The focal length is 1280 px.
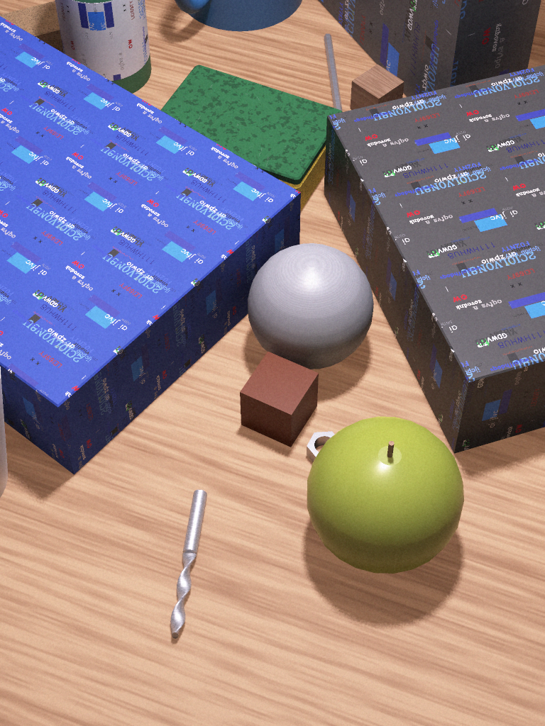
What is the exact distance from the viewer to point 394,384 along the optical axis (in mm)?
688

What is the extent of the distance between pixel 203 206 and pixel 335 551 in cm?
20.4

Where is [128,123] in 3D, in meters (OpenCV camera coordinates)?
(-0.081, -0.136, 0.722)

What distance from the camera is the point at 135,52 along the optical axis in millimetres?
807

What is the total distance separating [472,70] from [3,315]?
32.5 cm

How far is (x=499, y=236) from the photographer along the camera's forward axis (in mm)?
666

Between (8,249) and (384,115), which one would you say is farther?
(384,115)

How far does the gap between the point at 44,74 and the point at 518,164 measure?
0.278 m

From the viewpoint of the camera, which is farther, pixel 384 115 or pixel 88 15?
pixel 88 15

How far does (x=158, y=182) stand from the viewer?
2.274 feet

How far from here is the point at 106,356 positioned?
0.622 meters

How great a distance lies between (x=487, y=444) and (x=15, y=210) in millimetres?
278

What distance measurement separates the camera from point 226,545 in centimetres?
63.0

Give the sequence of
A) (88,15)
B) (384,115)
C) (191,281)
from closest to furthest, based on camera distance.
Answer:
(191,281)
(384,115)
(88,15)

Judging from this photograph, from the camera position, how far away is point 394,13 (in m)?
0.795

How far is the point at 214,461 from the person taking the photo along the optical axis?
2.161 feet

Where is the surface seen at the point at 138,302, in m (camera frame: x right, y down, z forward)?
(-0.068, -0.030, 0.643)
